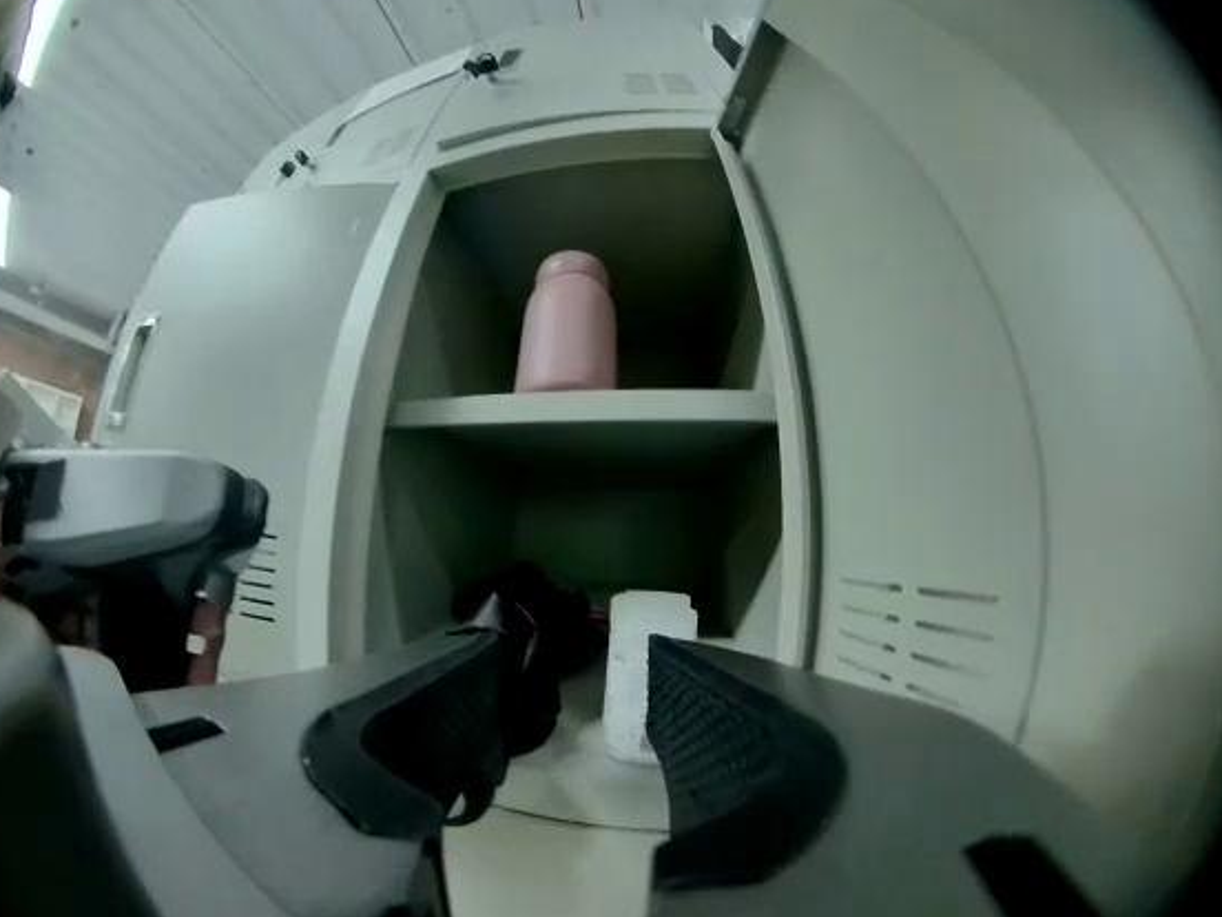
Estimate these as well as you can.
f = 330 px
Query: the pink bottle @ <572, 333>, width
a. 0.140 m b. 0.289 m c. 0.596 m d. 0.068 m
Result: d
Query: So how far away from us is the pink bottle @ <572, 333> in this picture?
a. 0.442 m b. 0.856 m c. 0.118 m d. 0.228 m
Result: d
